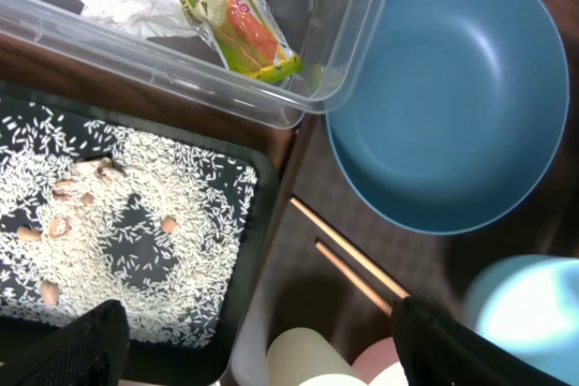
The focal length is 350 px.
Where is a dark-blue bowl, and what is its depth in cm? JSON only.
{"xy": [446, 127], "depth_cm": 31.1}
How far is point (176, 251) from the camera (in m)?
0.286
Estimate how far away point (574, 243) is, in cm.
35.0
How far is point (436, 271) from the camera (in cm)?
32.9
